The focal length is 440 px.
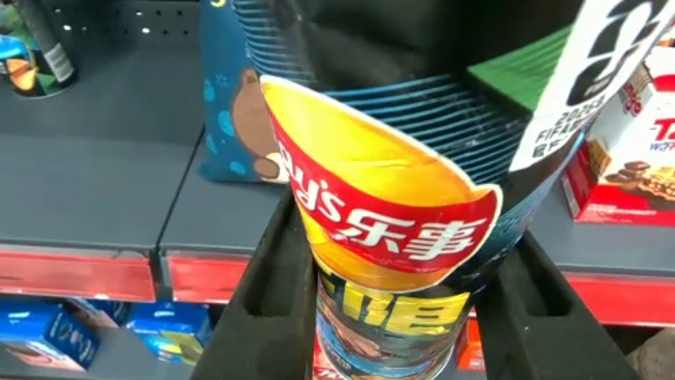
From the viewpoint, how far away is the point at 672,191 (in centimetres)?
30.7

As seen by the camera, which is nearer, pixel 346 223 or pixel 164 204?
pixel 346 223

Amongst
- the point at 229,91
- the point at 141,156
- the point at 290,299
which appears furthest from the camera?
the point at 141,156

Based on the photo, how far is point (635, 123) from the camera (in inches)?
10.47

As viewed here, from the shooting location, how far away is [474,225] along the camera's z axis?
0.067 meters

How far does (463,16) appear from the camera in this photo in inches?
1.62

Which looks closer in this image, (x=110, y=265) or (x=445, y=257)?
(x=445, y=257)

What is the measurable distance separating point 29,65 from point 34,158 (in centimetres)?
10.3

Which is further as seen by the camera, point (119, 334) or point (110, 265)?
point (119, 334)

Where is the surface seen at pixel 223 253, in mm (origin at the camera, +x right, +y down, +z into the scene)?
(-85, 48, 342)

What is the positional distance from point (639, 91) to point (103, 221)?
39.6cm

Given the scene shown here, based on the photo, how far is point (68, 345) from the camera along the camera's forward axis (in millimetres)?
666

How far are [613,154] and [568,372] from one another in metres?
0.272

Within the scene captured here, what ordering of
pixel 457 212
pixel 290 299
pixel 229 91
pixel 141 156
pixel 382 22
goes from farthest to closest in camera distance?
pixel 141 156
pixel 229 91
pixel 290 299
pixel 457 212
pixel 382 22

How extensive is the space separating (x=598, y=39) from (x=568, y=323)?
54 mm

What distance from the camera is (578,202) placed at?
33.9 cm

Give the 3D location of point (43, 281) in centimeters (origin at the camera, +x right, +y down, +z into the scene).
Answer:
(-23.5, 7.4, 37.0)

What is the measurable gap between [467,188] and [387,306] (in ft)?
0.123

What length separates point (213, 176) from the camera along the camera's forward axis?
14.73 inches

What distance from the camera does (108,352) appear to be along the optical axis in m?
0.722

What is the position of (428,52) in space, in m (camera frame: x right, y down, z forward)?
(0.009, -0.014, 0.044)

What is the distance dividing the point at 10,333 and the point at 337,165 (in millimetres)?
749

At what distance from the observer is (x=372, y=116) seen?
0.052m
